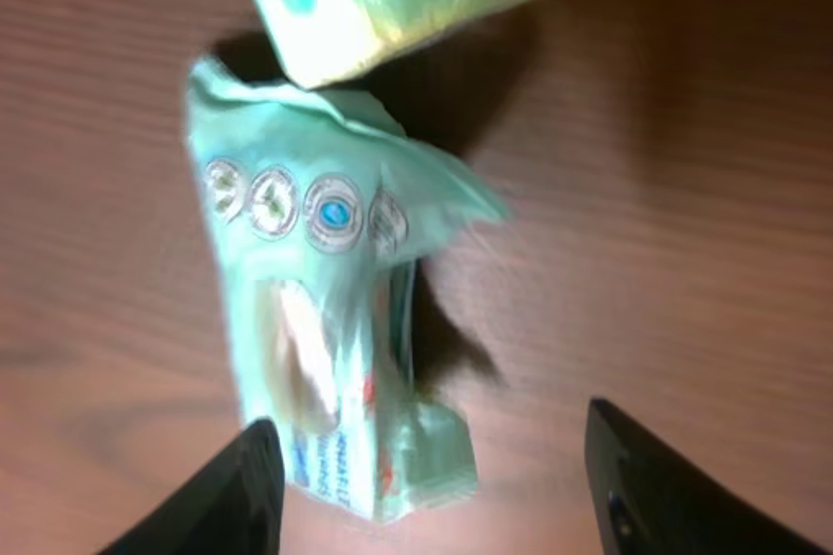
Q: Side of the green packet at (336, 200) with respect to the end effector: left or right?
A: Left.
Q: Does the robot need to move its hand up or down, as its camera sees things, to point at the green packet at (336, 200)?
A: Up.
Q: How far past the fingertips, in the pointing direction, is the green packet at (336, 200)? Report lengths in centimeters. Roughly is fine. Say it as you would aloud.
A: Three centimetres.
